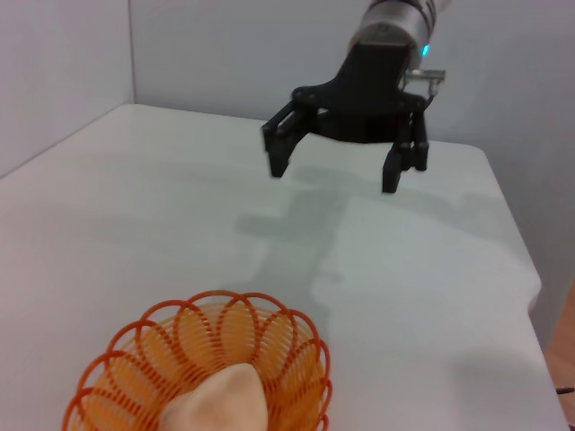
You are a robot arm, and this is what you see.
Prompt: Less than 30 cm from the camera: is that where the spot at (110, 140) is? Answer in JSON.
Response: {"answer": false}

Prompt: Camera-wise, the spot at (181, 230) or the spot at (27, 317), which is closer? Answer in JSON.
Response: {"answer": "spot at (27, 317)"}

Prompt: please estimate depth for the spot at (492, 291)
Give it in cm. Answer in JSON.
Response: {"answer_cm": 52.3}

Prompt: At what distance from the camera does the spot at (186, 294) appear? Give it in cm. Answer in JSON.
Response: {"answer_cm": 48.4}

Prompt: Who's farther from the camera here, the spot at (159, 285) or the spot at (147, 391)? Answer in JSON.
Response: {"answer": "spot at (159, 285)"}

